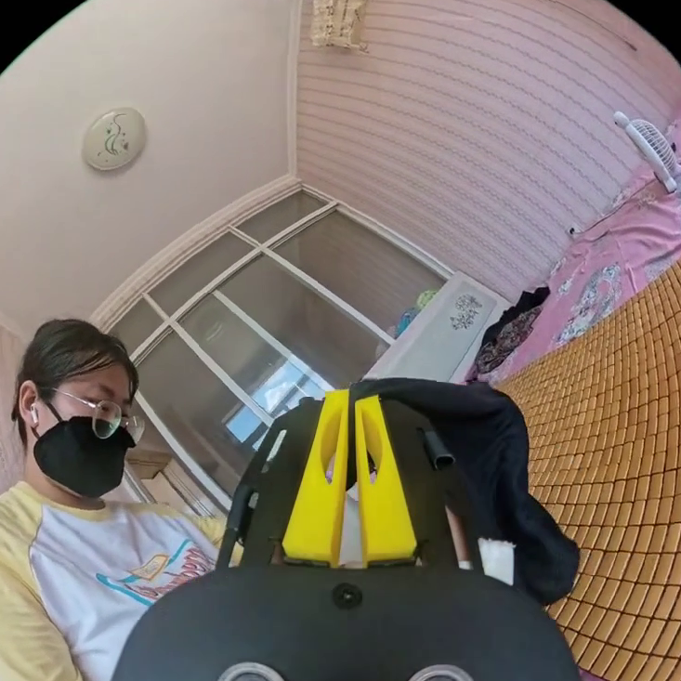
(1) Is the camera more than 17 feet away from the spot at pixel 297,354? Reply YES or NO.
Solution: NO
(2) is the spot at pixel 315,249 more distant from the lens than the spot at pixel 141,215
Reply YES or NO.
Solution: YES
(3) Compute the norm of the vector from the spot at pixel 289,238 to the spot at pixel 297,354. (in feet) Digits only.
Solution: 4.1
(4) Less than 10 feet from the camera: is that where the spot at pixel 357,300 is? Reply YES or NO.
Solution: YES
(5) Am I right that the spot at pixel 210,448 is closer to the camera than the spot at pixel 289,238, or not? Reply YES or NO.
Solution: YES
